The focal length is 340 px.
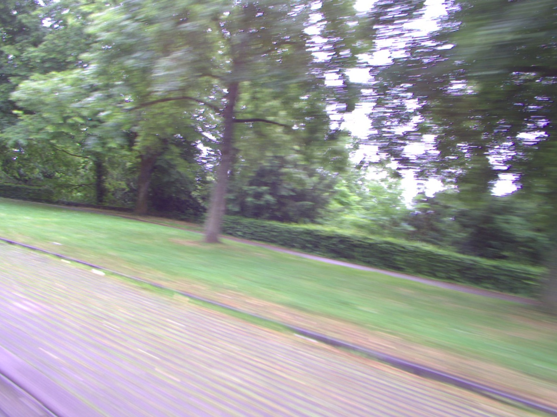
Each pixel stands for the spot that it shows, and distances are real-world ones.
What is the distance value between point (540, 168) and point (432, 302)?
5.67 meters

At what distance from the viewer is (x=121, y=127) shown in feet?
31.8

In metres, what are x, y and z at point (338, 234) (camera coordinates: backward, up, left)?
(-16.04, -1.16, -2.79)

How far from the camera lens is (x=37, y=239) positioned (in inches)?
325

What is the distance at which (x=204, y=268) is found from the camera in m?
6.88

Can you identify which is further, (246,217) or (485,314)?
(246,217)

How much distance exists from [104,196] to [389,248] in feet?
83.3

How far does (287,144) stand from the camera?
1339 centimetres

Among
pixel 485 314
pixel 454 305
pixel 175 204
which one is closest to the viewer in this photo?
pixel 485 314

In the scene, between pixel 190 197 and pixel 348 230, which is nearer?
pixel 348 230

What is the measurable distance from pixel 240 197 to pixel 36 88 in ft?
40.9

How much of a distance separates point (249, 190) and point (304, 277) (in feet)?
37.7

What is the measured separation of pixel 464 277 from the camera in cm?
1374

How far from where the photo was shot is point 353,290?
6668mm

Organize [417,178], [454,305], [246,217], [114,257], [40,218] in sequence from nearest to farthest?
[454,305] → [114,257] → [417,178] → [40,218] → [246,217]

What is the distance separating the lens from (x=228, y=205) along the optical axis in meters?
21.4

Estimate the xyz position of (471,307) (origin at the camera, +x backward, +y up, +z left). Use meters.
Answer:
(-6.34, -1.75, -3.51)

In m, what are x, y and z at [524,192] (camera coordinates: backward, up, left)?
(-9.83, 0.42, -6.84)

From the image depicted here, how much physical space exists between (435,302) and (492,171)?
476 centimetres

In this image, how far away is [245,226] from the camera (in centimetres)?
1852

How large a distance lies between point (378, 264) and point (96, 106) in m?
12.0

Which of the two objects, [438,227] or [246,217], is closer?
[438,227]

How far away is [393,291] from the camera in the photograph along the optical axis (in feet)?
22.4
